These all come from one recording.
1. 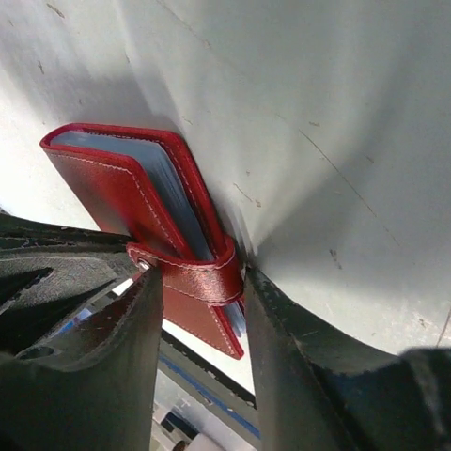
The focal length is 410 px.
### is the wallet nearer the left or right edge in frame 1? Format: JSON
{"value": "left"}

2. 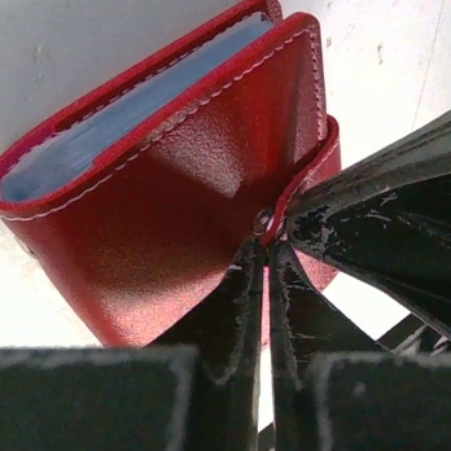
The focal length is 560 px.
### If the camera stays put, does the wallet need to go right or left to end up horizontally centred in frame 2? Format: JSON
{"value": "right"}

